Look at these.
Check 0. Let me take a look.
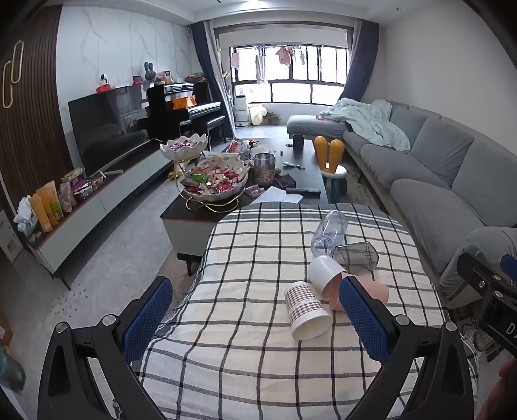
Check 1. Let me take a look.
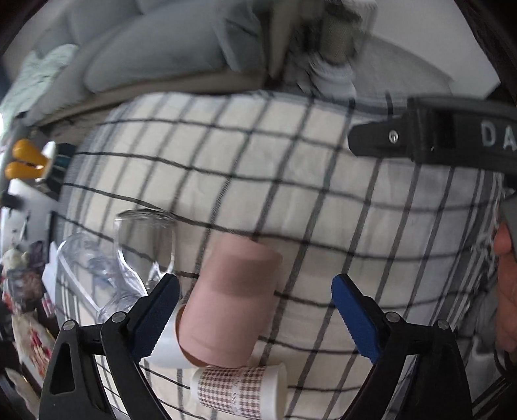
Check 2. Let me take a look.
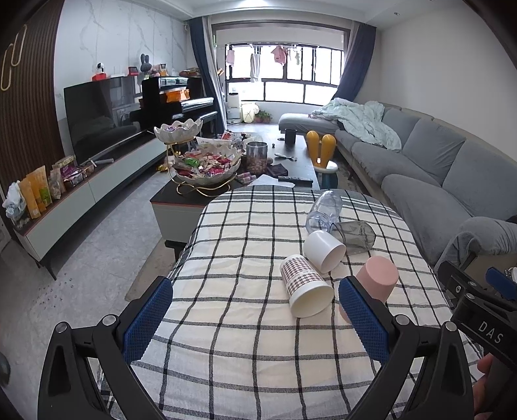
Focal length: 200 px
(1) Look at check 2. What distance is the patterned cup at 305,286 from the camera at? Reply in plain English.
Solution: 0.264 meters.
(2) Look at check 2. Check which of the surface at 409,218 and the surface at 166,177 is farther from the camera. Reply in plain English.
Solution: The surface at 166,177 is further.
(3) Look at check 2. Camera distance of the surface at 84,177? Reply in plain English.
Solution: About 1.050 meters from the camera.
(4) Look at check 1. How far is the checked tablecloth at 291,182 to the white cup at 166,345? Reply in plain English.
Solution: 0.202 meters or so.
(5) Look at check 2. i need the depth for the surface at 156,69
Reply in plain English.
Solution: 1.821 meters or so.
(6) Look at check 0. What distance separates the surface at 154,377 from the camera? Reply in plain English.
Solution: That's 0.211 meters.
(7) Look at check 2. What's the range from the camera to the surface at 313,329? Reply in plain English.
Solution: Estimated at 0.265 meters.
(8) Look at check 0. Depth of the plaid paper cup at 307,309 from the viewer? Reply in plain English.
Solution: Looks like 0.280 meters.
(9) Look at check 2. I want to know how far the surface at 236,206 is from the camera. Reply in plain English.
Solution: That's 0.546 meters.
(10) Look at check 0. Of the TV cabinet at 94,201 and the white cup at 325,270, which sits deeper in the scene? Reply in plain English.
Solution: The TV cabinet, I'd say.
